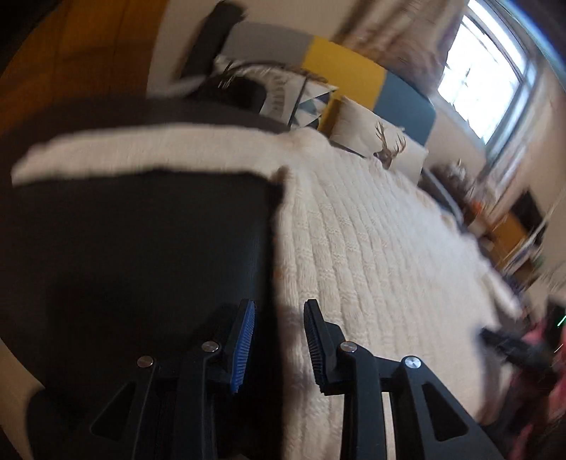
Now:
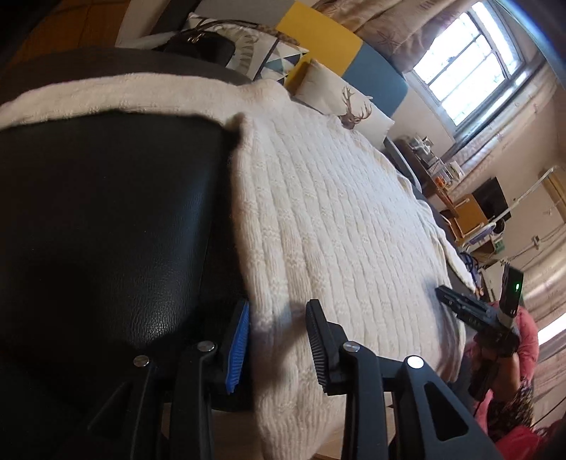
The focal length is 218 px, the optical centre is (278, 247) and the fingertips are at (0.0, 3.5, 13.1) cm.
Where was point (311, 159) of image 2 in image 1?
[354, 209]
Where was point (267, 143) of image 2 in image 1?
[310, 198]
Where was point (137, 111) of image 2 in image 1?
[183, 170]
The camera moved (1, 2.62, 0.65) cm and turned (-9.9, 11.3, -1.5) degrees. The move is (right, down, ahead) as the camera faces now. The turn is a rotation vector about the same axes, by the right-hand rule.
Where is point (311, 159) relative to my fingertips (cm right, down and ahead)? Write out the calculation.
In image 1: (354, 209)
Lens distortion: too large to triangulate
Depth by eye ≈ 24.3 cm
Right of the camera ≈ 3.9 cm
Down from the camera ≈ -10.5 cm
From the fingertips = (right, down, depth) - fingertips = (3.9, -10.5, 24.3) - (0.0, 3.5, 13.1) = (3.9, -14.0, 11.2) cm
Between the fingers? no
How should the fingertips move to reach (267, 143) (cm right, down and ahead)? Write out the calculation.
In image 1: (310, 198)
Lens distortion: too large to triangulate
Depth by eye ≈ 20.9 cm
Right of the camera ≈ -1.1 cm
Down from the camera ≈ -10.8 cm
From the fingertips = (right, down, depth) - fingertips = (-1.1, -10.8, 20.9) - (0.0, 3.5, 13.1) = (-1.1, -14.3, 7.8) cm
Between the fingers? no
